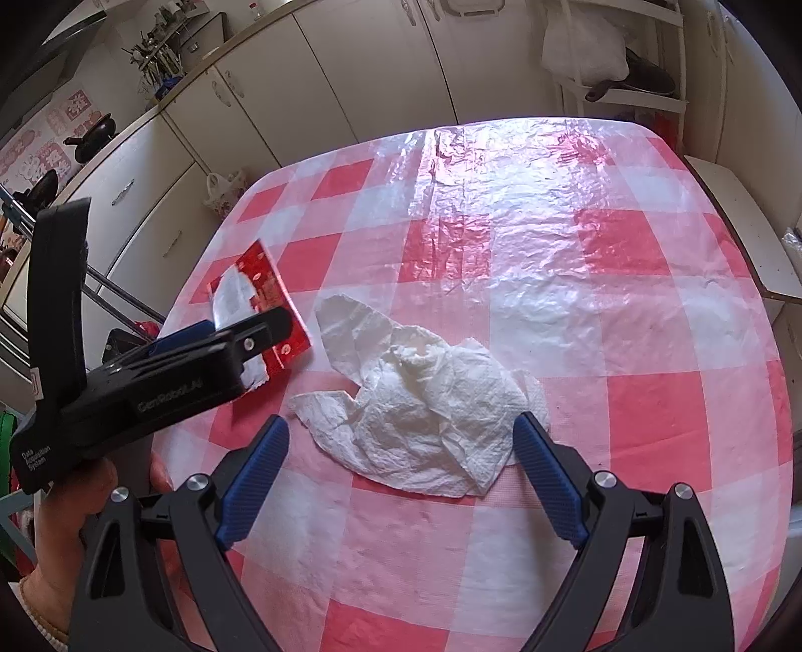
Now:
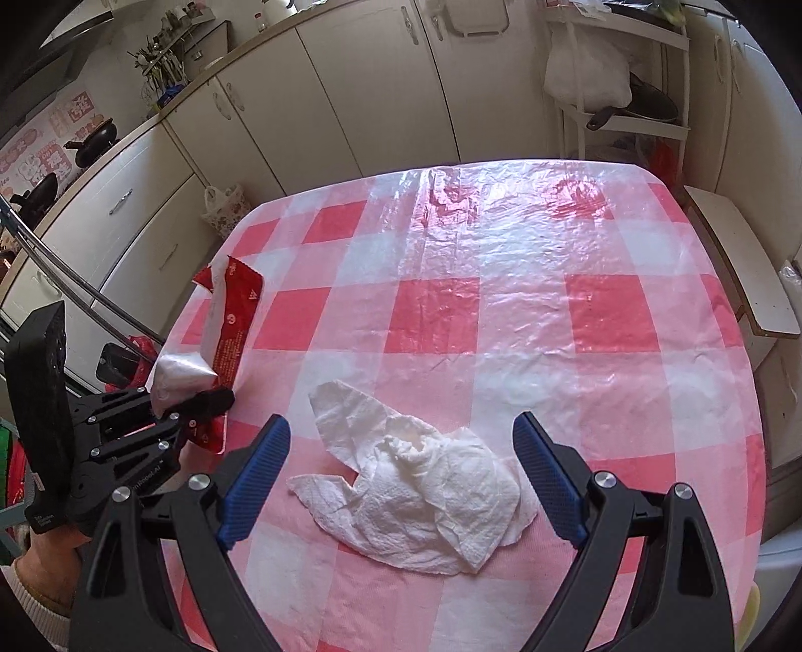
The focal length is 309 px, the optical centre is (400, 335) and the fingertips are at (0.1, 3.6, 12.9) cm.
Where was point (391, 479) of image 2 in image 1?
[394, 386]
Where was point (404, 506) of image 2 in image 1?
[407, 416]
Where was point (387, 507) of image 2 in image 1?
[389, 417]
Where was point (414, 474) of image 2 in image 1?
[418, 379]
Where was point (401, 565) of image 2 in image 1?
[401, 487]
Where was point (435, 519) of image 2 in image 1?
[440, 430]
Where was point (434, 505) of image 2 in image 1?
[439, 414]
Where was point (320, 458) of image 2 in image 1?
[323, 374]
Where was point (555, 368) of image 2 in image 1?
[571, 287]
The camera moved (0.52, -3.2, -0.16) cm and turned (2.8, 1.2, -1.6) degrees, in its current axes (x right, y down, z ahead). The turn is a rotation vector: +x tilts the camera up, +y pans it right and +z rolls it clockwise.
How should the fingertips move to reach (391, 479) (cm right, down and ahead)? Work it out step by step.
Same point in image 1: (394, 386)
Lens distortion: too large to triangulate
Estimated depth ≈ 12.9 cm
Right of the camera ≈ -0.4 cm
Down from the camera ≈ 6.5 cm
From the fingertips = (right, down, depth) − fingertips = (-0.4, 6.5, 12.9) − (0.1, 3.6, 12.9) = (-0.5, 2.9, 0.0) cm
Between the fingers? no
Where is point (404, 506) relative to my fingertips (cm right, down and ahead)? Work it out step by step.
Same point in image 1: (407, 416)
Lens distortion: too large to triangulate
Estimated depth ≈ 12.3 cm
Right of the camera ≈ 0.2 cm
Down from the camera ≈ 7.6 cm
From the fingertips = (right, down, depth) − fingertips = (0.2, 7.6, 12.3) − (0.1, 3.6, 12.9) = (0.1, 4.0, -0.6) cm
Between the fingers? no
